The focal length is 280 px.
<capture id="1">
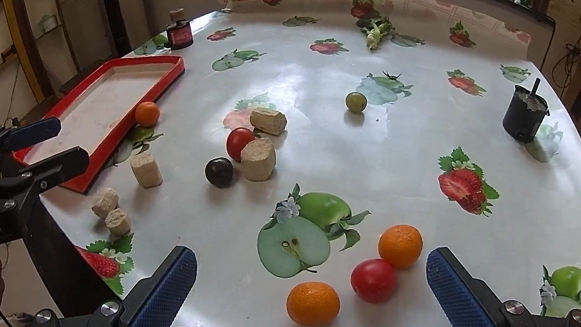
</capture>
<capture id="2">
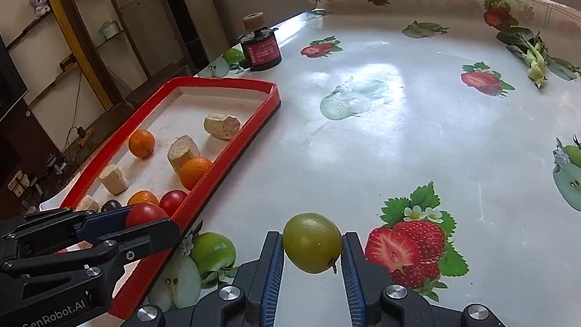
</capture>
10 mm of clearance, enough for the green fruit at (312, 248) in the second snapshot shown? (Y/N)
N
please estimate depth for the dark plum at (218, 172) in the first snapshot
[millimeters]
About 252 mm.
